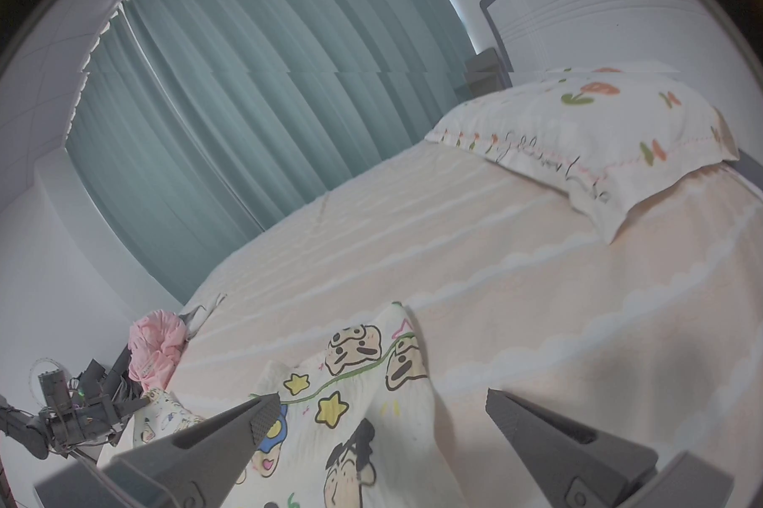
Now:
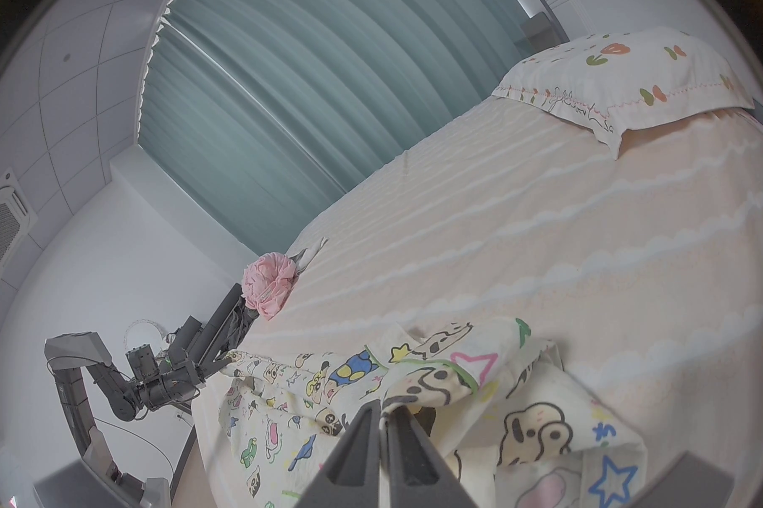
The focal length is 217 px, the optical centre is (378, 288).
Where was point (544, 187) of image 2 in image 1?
[504, 289]
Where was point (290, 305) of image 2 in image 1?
[171, 389]
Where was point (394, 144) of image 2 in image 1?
[319, 183]
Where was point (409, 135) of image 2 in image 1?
[335, 175]
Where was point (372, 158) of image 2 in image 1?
[295, 197]
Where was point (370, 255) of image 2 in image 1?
[251, 349]
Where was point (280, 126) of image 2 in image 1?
[201, 150]
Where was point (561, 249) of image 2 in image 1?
hidden
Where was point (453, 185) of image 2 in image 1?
[365, 254]
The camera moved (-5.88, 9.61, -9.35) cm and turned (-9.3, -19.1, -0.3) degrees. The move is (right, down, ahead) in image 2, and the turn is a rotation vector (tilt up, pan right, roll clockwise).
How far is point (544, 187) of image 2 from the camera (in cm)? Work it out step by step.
Same point in image 1: (504, 289)
Lens distortion: too large to triangulate
Depth by eye ~ 19.7 cm
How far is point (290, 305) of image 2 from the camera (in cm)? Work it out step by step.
Same point in image 1: (171, 389)
Lens distortion: too large to triangulate
Depth by eye ~ 55.7 cm
